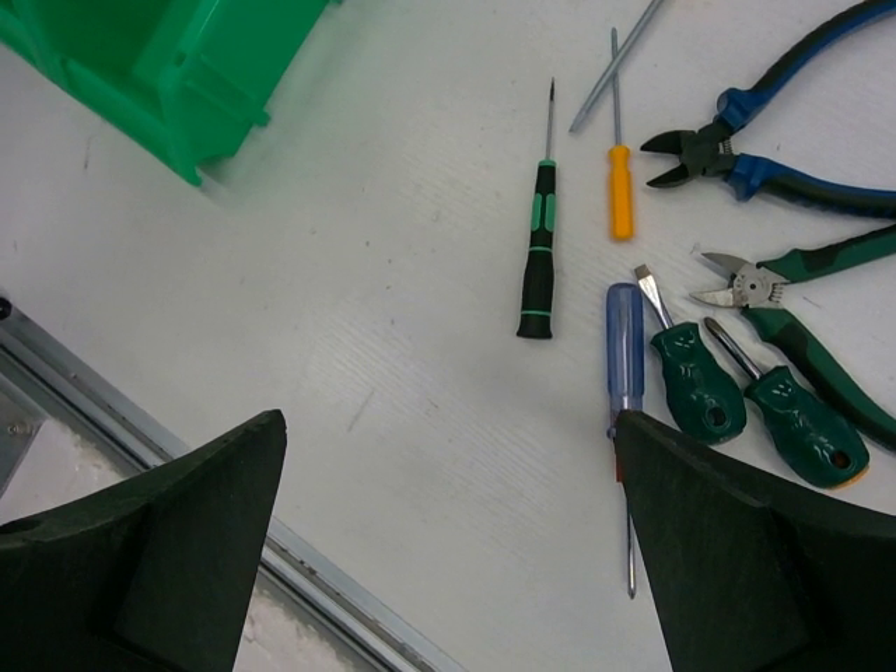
The straight-line distance between the gripper tips and the tools at (686,385) is 161 mm.
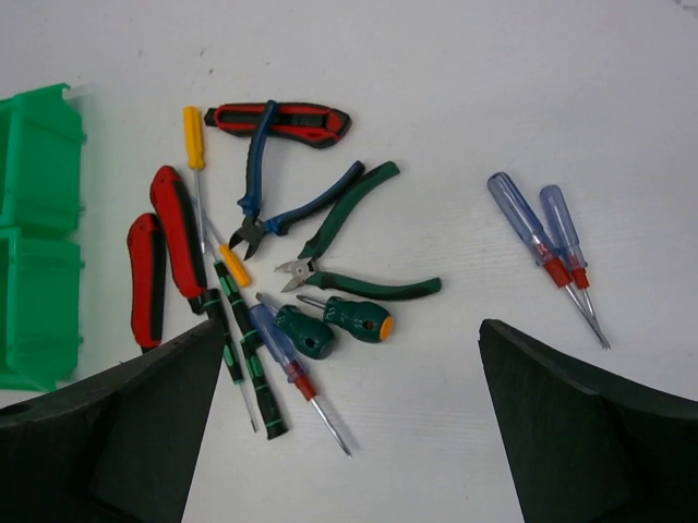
The straight-line distance between the gripper tips and the yellow-handled screwdriver at (195,137) is 375 mm.
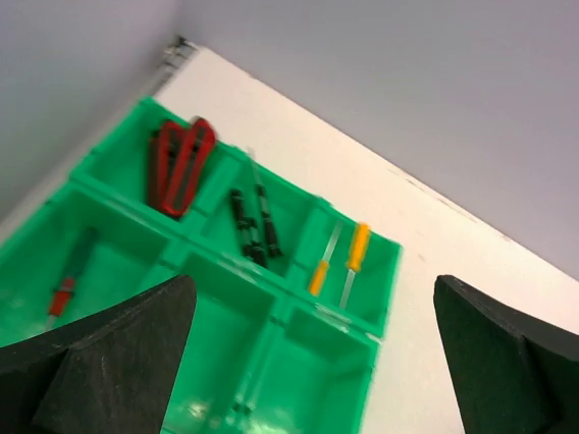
The straight-line distance between the gripper tips and the green bin tray at (219,325) is 325 mm.
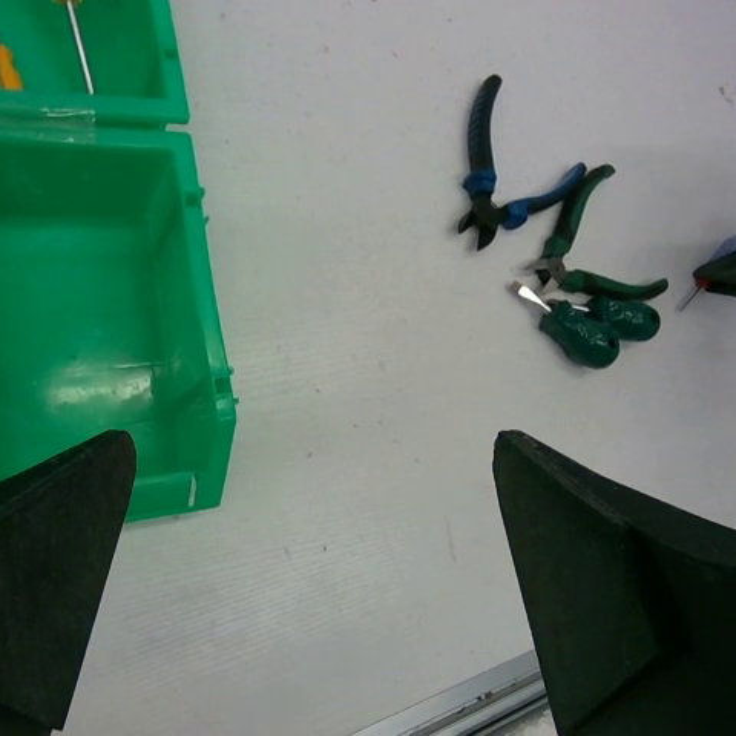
The straight-line distance between the gripper tips and the green bin tray at (201,328) is 136 mm.
